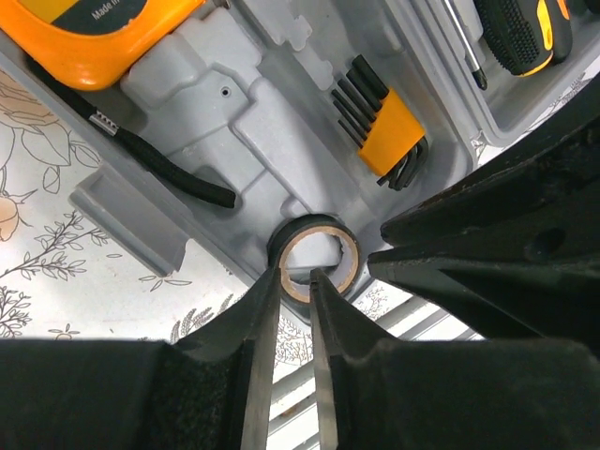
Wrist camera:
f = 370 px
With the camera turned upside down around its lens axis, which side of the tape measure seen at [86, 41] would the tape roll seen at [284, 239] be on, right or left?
Left.

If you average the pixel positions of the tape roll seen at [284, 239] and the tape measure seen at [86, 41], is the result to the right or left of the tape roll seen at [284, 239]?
Left.

